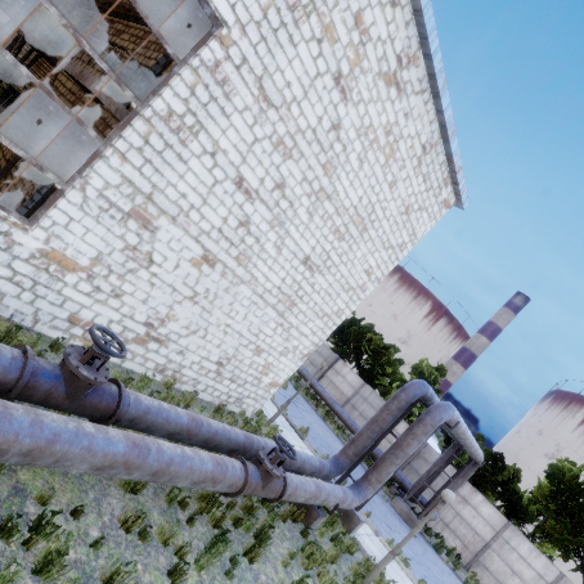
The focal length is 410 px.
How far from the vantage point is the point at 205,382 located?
12.6 meters

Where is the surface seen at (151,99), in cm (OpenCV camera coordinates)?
(-263, -358, 729)

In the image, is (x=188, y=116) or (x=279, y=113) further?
(x=279, y=113)

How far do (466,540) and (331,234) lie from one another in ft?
74.8

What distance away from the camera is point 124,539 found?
5.85 m

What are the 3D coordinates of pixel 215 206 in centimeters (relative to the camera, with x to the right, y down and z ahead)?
(-179, -199, 928)

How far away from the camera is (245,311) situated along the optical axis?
1191 cm

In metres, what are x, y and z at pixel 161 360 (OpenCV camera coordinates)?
(-3.57, 1.84, 10.94)

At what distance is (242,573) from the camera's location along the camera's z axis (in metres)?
7.55

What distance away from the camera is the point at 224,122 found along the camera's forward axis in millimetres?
8278

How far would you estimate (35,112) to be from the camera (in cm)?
1273

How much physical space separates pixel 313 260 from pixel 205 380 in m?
4.92

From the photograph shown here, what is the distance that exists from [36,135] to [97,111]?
227cm

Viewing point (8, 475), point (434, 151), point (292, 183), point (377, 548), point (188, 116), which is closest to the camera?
point (8, 475)

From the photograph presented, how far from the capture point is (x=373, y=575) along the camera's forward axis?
1091cm

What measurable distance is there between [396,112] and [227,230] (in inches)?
223

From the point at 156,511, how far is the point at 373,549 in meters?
10.5

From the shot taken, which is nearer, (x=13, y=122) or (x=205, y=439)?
(x=205, y=439)

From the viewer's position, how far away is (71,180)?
719 cm

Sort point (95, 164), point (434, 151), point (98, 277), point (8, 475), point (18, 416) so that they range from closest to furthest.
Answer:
point (18, 416)
point (8, 475)
point (95, 164)
point (98, 277)
point (434, 151)

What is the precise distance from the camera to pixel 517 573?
953 inches

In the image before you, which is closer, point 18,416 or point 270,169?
point 18,416

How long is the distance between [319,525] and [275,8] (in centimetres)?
1316
